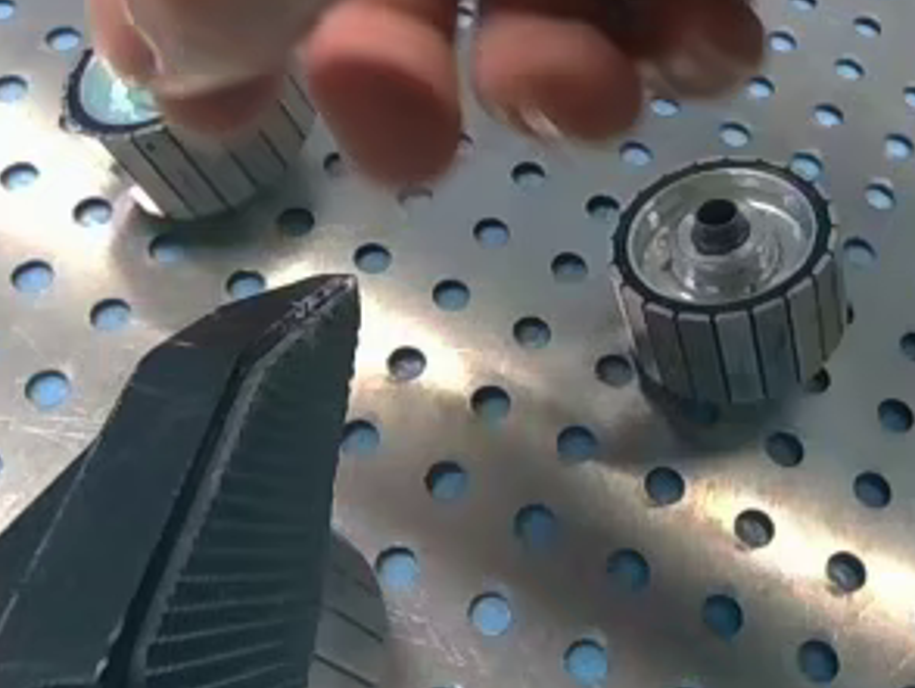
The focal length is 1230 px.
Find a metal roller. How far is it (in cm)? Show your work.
Location: (729, 284)
Edges: (711, 164), (747, 404)
Apparent size = √((747 − 711)² + (404 − 164)²) = 243 px
True size ≈ 4.1 cm
Distance = focal length × true size / apparent size = 1230 × 4.1 / 243 = 20.8 cm
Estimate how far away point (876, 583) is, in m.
0.193
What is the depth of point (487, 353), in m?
0.210
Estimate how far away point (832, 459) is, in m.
0.207
